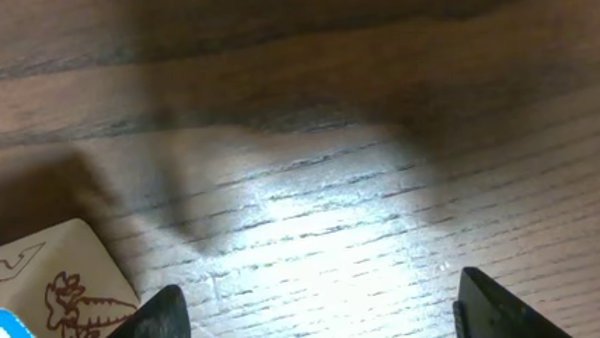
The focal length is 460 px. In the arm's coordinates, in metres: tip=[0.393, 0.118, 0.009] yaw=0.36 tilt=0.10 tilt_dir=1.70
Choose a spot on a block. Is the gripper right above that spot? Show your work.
Block: pixel (10, 326)
Going straight down, the gripper lands at: (307, 267)
Offset right in the picture ≈ -0.053 m
Offset up in the picture ≈ 0.007 m, after correcting for the viewing angle (in raw pixels, the point is below the landing spot)
Picture right, in the arm's axes = (cos(yaw), sin(yaw)) = (cos(0.36), sin(0.36)) = (0.936, 0.352)
Picture up, in the arm's axes = (-sin(yaw), cos(yaw)) = (-0.352, 0.936)
Move = offset right × picture right + offset up × picture up = -0.053 × (0.936, 0.352) + 0.007 × (-0.352, 0.936) = (-0.052, -0.012) m
Target = tip + move = (0.393, 0.118) + (-0.052, -0.012) = (0.341, 0.106) m
Length of the move = √((-0.052)² + (-0.012)²) = 0.053 m
Lined up (within 0.02 m)? 0.053 ≥ 0.02, so no
